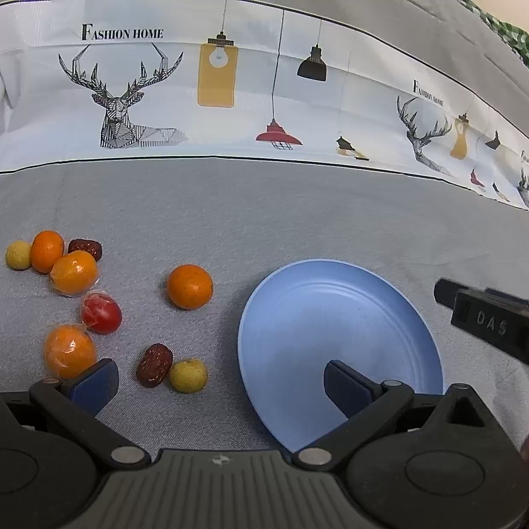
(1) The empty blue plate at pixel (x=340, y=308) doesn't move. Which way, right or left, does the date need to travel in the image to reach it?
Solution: right
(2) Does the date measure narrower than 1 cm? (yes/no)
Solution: no
